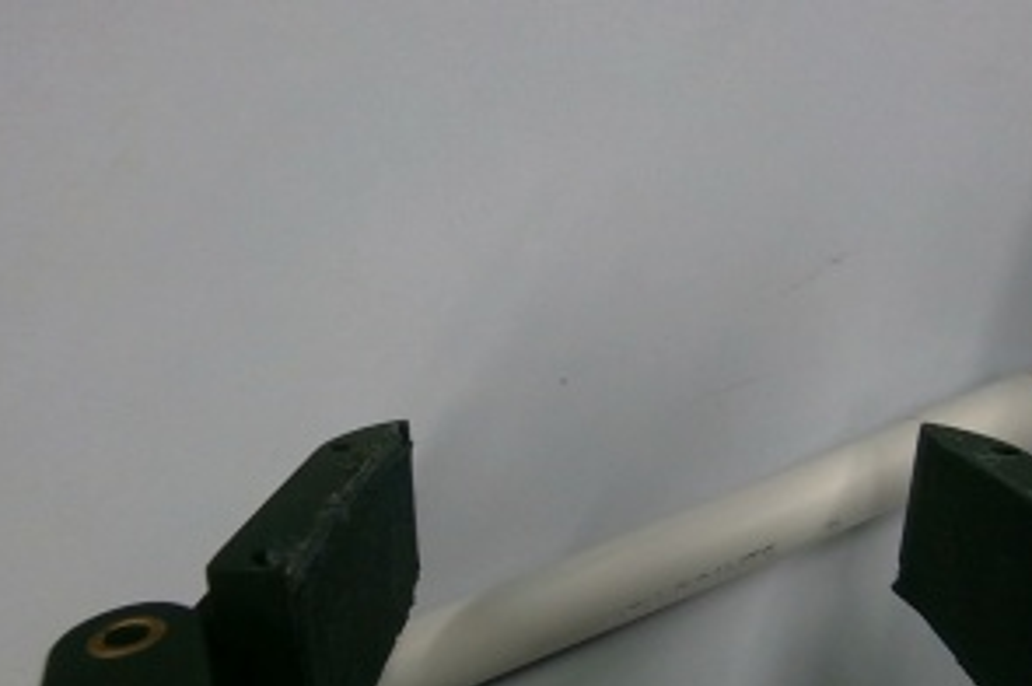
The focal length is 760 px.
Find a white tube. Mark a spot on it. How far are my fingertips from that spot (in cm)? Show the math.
Where the fingertips would meet: pixel (659, 470), depth: about 11.4 cm
White tube: pixel (495, 631), depth: about 11.4 cm
Forward = object depth - fingertip depth = 11.4 - 11.4 = 0.0 cm
Right of the fingertips: about -2.5 cm
Down from the fingertips: about 2.4 cm
Total distance = sqrt(forward^2 + right^2 + down^2) = sqrt(0.0^2 + (-2.5)^2 + 2.4^2) = 3.5 cm
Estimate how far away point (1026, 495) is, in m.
0.08
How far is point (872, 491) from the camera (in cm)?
11.9
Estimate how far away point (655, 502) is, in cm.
13.1
